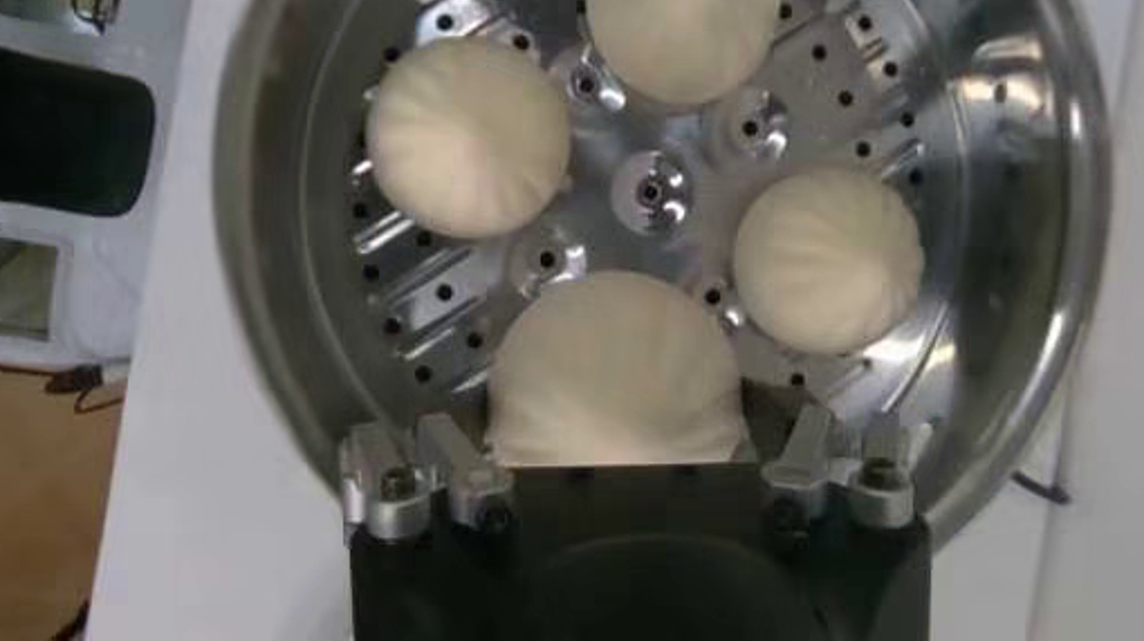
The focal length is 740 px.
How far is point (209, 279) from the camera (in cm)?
43.6
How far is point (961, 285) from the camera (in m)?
0.303
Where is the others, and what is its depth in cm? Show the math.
Pixel: (467, 137)
Edge pixels: (366, 137), (568, 137)
Span in the image = 568 - 366 = 202 px
True span ~ 7.3 cm
Depth = focal length * true span / span in the image = 740 * 7.3 / 202 = 26.7 cm
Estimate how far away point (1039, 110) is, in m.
0.277
